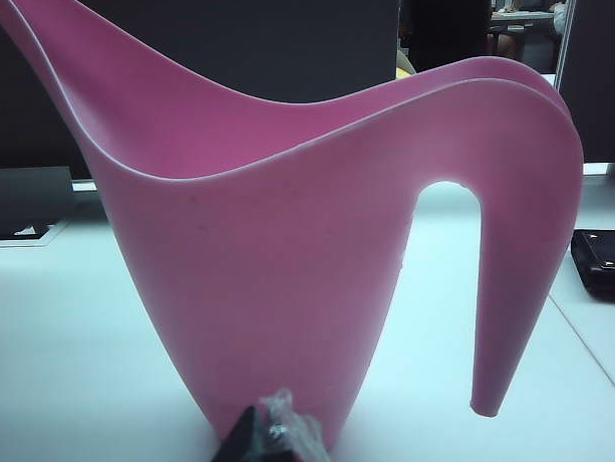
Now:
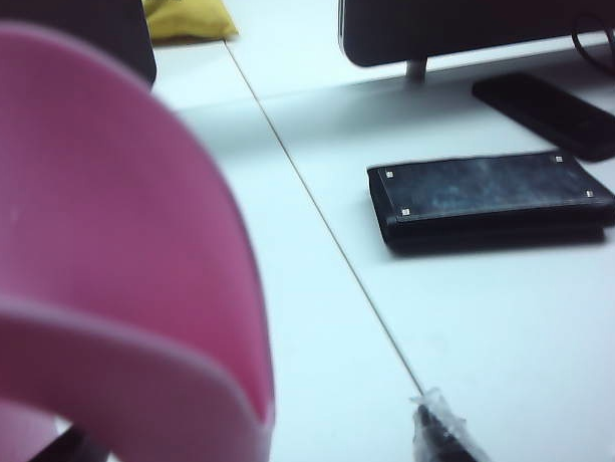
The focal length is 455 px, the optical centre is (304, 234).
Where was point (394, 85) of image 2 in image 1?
[597, 181]
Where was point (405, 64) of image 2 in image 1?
[606, 165]
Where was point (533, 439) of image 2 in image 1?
out of view
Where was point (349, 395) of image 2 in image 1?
[551, 382]
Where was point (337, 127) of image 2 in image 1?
hidden
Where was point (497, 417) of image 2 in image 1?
out of view
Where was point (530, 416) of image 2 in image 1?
out of view
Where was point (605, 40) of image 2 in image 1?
out of view
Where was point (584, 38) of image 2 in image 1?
out of view
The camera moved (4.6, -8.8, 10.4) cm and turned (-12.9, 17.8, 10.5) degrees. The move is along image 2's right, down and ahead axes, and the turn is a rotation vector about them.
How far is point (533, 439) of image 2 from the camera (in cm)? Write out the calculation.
In image 1: out of view, so can't triangulate
Depth ≈ 23.3 cm
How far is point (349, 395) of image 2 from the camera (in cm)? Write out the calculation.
In image 1: (551, 382)
Lens distortion: small
With the camera's turn undone = (551, 382) rotated by (12.9, -17.8, -10.5) degrees = (395, 236)
Parallax in y = 236 - 395 = -159 px
Pixels from centre = 236 - 234 = 2 px
Depth = (focal length * move down - pixels from centre * move ahead) / parallax = (455 * (-8.8) - 2 * 10.4) / (-159) = (-4004 - 20.8) / (-159) = -4024.8 / (-159) = 25.3 cm
